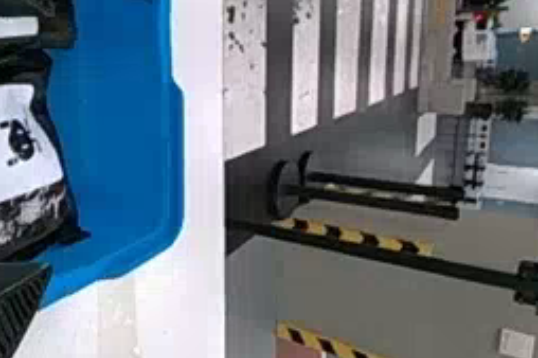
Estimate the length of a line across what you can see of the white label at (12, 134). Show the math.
Physical size ~ 6.4 cm
Opposite edges: (1, 84), (25, 192)
Size in pixels = sqrt((25 - 1)**2 + (192 - 84)**2) = 111 px
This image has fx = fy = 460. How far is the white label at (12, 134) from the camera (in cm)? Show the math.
Distance = focal length * physical size / size in pixels = 460 * 6.4 / 111 = 26.5 cm
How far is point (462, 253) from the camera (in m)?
2.153
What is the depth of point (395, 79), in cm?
478.7
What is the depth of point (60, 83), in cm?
33.9
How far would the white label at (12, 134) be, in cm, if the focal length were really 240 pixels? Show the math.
Distance = focal length * physical size / size in pixels = 240 * 6.4 / 111 = 13.8 cm
